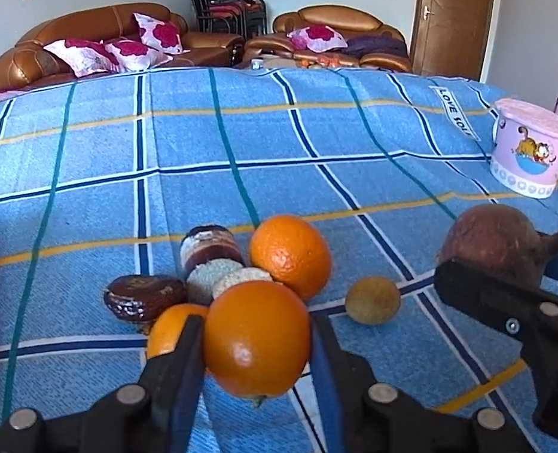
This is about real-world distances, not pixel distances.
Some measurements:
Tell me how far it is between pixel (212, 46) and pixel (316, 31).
Approximately 97.8 centimeters.
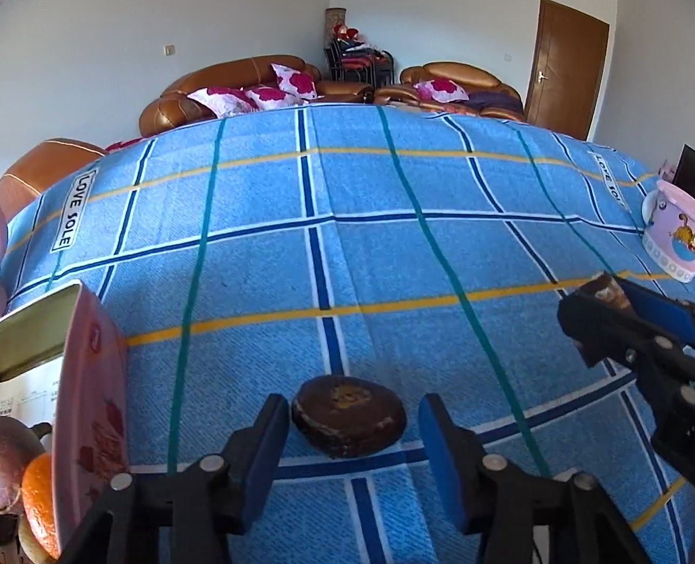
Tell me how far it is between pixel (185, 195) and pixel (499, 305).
Approximately 24.1 centimeters.
